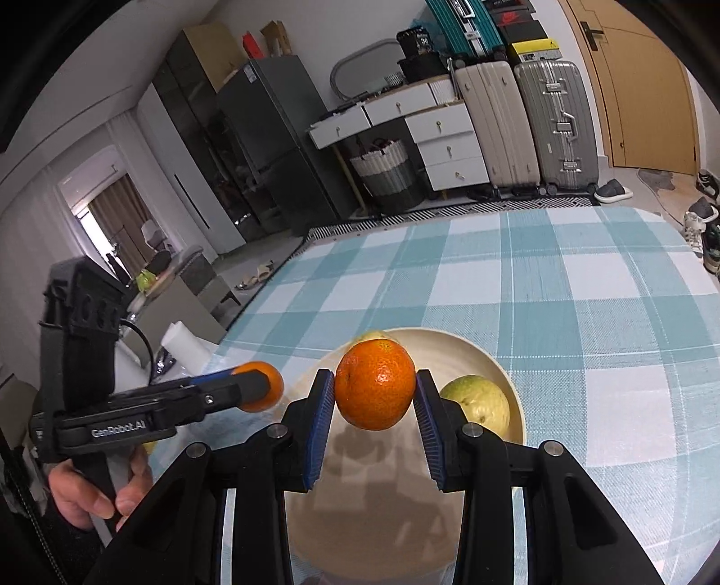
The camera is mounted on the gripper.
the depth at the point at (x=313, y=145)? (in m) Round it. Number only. 1.61
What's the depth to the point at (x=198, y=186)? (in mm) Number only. 2273
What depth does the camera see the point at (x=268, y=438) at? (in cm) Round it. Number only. 7
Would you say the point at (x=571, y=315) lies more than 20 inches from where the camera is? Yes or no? No
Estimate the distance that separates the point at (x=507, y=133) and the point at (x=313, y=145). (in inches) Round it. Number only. 49
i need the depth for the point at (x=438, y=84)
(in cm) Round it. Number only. 103
